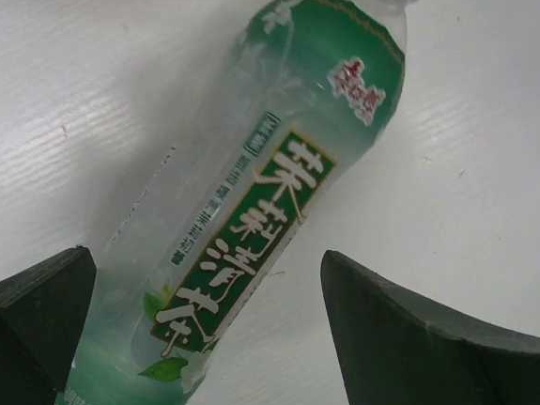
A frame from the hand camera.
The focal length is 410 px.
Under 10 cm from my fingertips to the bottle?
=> yes
